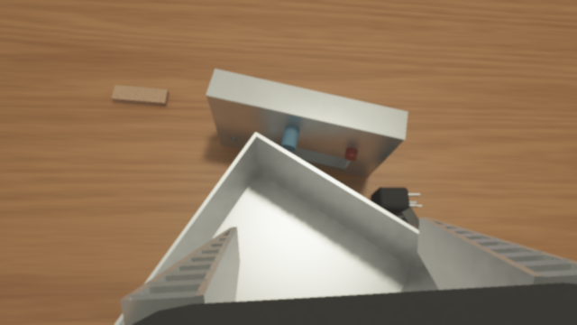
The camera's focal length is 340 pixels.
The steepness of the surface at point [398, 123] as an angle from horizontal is 0°.
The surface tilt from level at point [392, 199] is 1°.
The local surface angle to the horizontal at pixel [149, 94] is 0°.
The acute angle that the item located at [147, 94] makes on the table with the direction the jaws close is 6°.
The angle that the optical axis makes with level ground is 70°.
